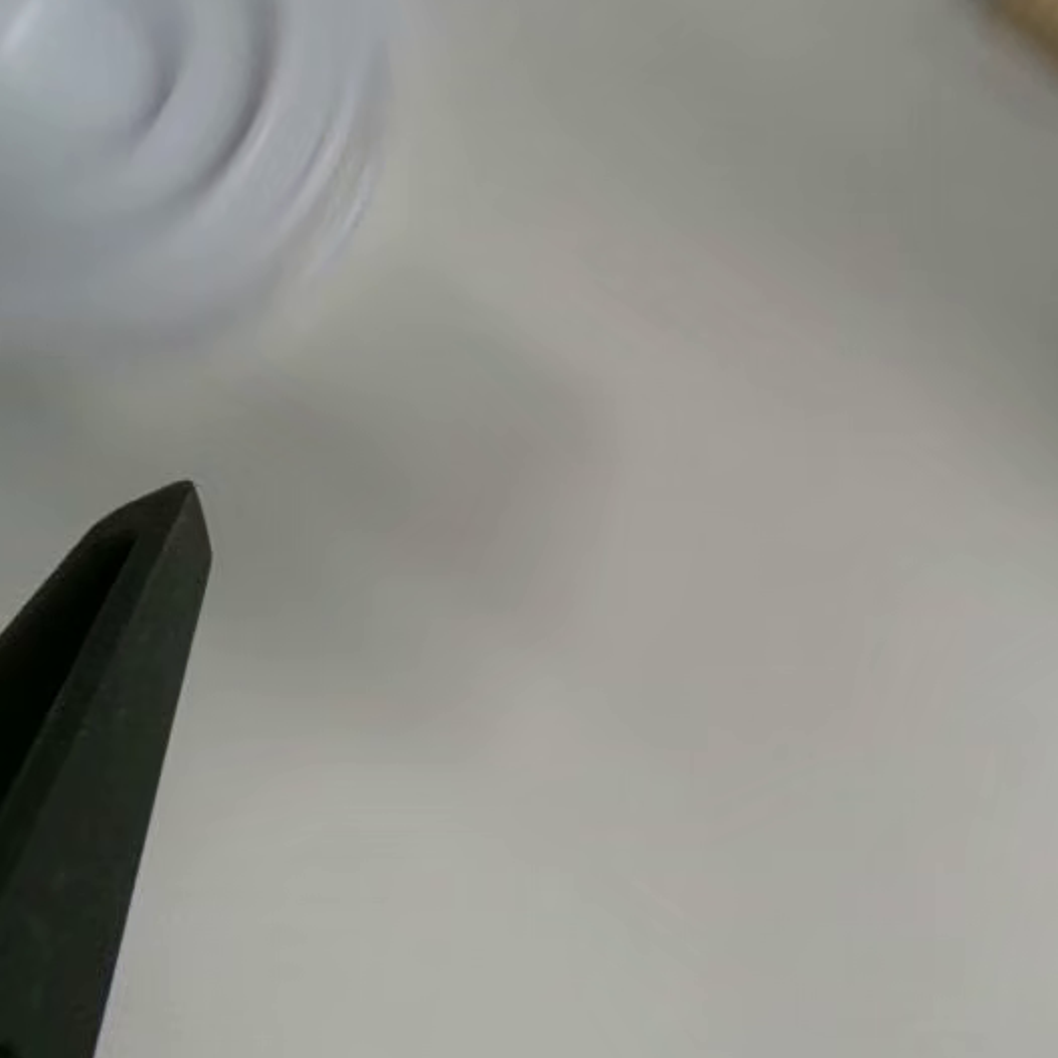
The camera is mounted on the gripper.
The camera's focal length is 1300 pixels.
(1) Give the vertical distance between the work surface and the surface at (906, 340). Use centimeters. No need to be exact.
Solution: approximately 0 cm
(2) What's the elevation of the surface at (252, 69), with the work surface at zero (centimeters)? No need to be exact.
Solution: approximately 3 cm
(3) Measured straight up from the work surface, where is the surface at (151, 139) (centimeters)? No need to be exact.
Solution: approximately 3 cm
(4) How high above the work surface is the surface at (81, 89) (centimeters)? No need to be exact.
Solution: approximately 2 cm
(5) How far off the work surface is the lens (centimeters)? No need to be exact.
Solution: approximately 25 cm
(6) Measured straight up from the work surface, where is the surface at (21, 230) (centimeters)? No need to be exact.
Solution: approximately 3 cm
